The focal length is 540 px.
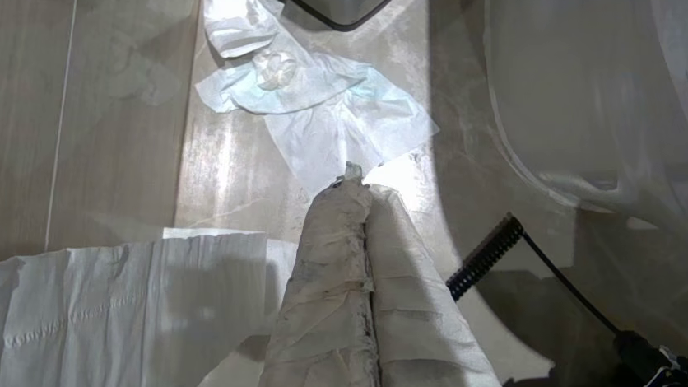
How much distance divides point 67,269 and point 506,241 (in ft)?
1.802

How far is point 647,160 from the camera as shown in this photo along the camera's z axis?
1.185 feet

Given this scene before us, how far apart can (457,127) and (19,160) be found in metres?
0.477

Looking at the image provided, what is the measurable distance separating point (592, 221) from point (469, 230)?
14.1 centimetres

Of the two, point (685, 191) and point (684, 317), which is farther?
point (684, 317)

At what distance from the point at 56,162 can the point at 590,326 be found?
589 millimetres

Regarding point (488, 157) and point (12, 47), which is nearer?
point (12, 47)

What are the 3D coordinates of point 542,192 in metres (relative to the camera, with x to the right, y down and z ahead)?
(0.232, 0.000, 0.646)

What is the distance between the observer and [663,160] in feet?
1.092

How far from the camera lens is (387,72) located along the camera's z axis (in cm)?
64.6

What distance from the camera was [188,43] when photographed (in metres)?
0.600

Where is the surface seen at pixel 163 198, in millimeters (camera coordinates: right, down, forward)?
(-197, 6, 568)

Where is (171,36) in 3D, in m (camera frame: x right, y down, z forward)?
(-0.177, -0.159, 0.542)

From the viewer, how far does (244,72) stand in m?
0.611

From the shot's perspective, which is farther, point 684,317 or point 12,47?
point 684,317

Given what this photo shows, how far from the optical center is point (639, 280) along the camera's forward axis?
25.33 inches

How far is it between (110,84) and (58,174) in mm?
98

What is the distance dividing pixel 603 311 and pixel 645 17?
1.386 ft

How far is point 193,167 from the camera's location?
619mm

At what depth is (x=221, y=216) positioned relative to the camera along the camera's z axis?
61.6 cm

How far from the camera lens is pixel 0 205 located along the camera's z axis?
285mm
